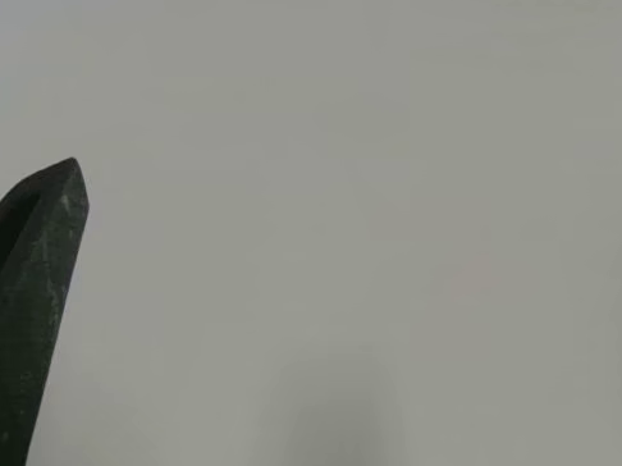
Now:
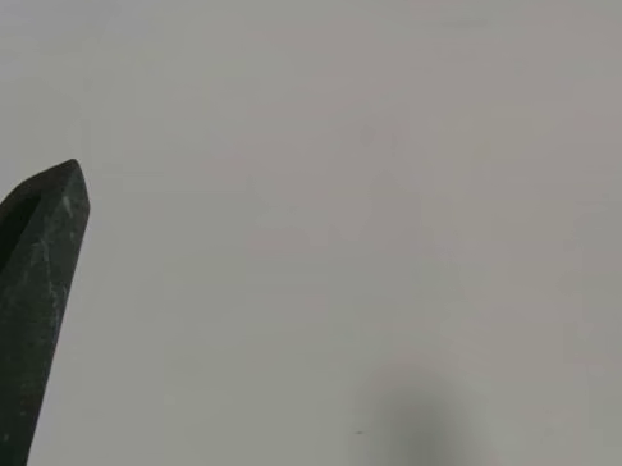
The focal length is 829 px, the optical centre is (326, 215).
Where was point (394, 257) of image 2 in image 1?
[472, 267]
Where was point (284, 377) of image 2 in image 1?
[386, 366]
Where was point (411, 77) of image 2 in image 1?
[490, 95]
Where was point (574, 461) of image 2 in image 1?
[604, 442]
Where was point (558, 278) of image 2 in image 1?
[604, 289]
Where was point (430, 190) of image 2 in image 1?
[503, 206]
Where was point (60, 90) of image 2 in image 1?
[193, 102]
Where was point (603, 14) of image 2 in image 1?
out of view
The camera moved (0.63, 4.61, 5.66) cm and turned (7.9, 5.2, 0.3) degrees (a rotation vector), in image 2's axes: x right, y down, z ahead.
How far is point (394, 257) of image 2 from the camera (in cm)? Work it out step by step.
Match in image 1: (472, 267)
Lens distortion: small
With the camera's turn undone = (472, 267) rotated by (-7.9, -5.2, -0.3) degrees = (398, 382)
Shift in y = 382 - 257 = 125 px
Pixels from centre = 382 - 215 = 167 px
Depth = (focal length * move down - pixels from centre * move ahead) / shift = (829 * 4.61 - 167 * 5.66) / 125 = (3821.69 - 945.22) / 125 = 2876.47 / 125 = 23.0 cm
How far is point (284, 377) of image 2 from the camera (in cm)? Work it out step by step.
Match in image 1: (386, 366)
Lens distortion: small
With the camera's turn undone = (386, 366) rotated by (-7.9, -5.2, -0.3) degrees = (312, 487)
Shift in y = 487 - 377 = 110 px
Pixels from centre = 487 - 215 = 272 px
Depth = (focal length * move down - pixels from centre * move ahead) / shift = (829 * 4.61 - 272 * 5.66) / 110 = (3821.69 - 1539.52) / 110 = 2282.17 / 110 = 20.7 cm
